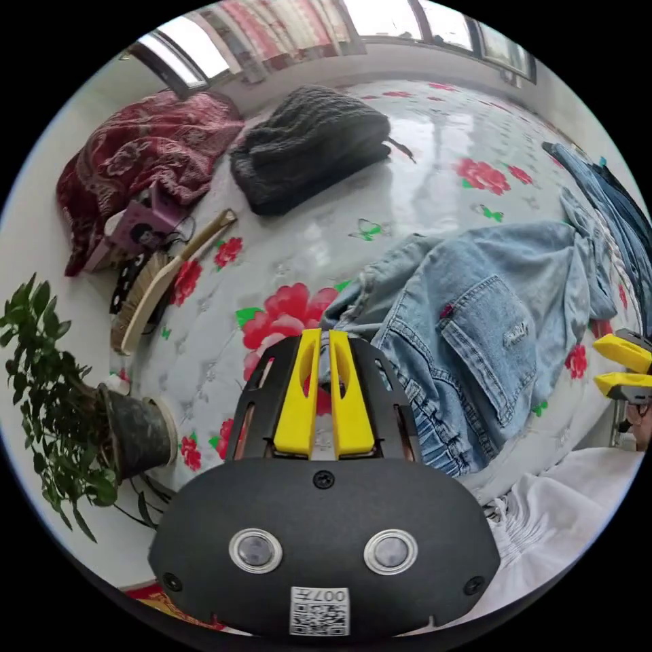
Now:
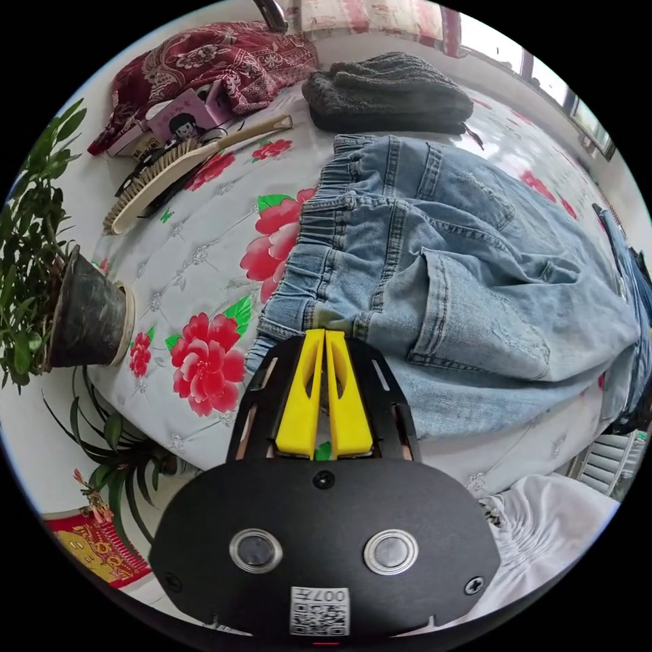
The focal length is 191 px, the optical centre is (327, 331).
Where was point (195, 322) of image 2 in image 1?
[227, 426]
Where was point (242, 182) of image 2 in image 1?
[217, 296]
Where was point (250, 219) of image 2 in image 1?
[237, 337]
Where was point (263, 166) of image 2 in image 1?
[227, 275]
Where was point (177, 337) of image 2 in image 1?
[217, 438]
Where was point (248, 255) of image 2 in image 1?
[246, 370]
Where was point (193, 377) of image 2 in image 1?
hidden
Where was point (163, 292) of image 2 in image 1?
[192, 404]
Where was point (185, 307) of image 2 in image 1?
[214, 415]
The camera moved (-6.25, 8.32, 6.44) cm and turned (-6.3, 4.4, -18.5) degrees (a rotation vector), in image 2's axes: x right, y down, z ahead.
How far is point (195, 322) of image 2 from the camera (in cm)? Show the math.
Match in image 1: (227, 426)
Lens distortion: too large to triangulate
Depth by eye: about 22.7 cm
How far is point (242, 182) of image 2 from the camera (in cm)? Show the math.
Match in image 1: (217, 296)
Lens distortion: too large to triangulate
Depth by eye: about 26.0 cm
